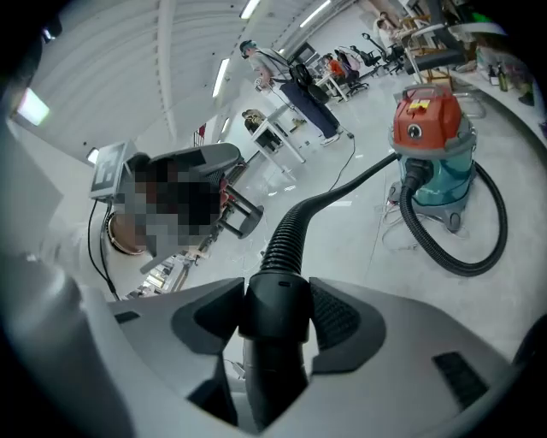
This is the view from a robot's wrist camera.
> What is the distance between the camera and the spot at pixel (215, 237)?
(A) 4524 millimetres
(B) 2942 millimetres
(B) 2942 millimetres
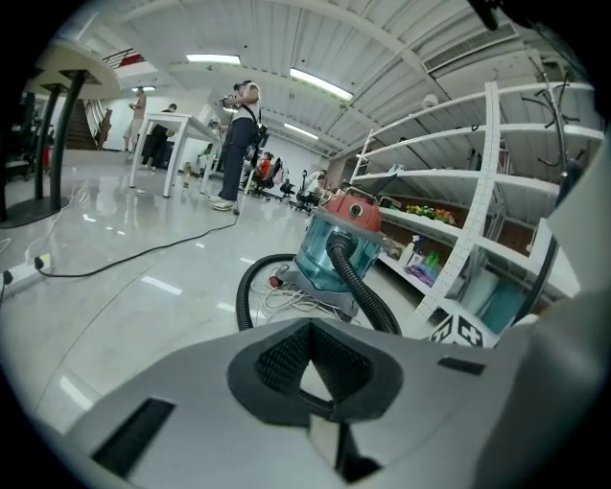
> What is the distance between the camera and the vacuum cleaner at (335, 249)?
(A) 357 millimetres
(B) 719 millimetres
(A) 357 millimetres
